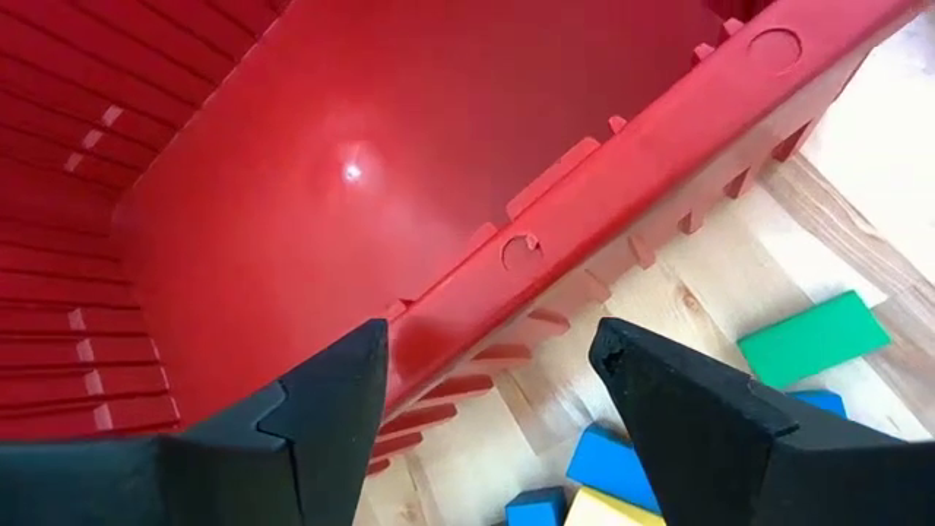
[request] The arm sets a ruler down so it separates the green block at pixel (829,335) from the yellow block at pixel (595,504). Which side of the ruler is the green block at pixel (829,335) on in the image, right or left? Answer in JSON.
[reply] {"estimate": "right"}
[request] Suppose the green block at pixel (829,335) gets flicked horizontally so it leaves the picture as soon as possible. Does it go left or right? Answer in JSON.
[reply] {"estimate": "right"}
[request] If the image were mistakenly rotated a full 360 degrees, which side of centre would the bin at pixel (300,167) land on, right or left? Answer in JSON.
[reply] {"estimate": "left"}
[request] After a quarter turn clockwise of the image, which of the green block at pixel (829,335) or the yellow block at pixel (595,504) lies closer to the left edge? Answer in JSON.
[reply] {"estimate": "the yellow block"}
